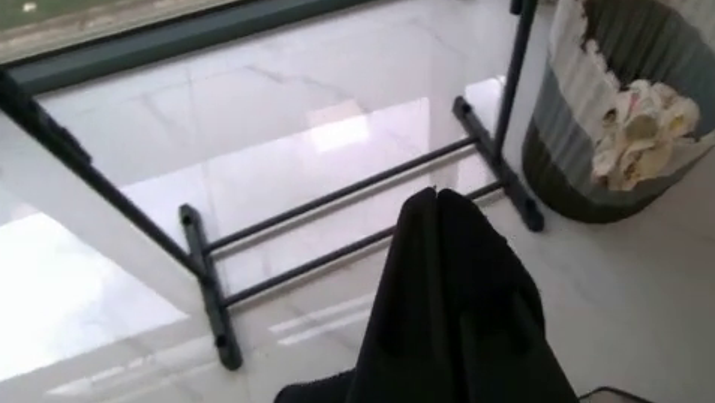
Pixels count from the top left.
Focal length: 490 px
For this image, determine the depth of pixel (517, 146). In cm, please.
118.2 cm.
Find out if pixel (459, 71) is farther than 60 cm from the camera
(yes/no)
Yes.
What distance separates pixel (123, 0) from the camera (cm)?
137.5 cm.
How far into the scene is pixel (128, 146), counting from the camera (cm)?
129.4 cm.
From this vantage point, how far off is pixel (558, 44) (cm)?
83.4 cm.
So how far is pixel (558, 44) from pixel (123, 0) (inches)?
45.1 in.
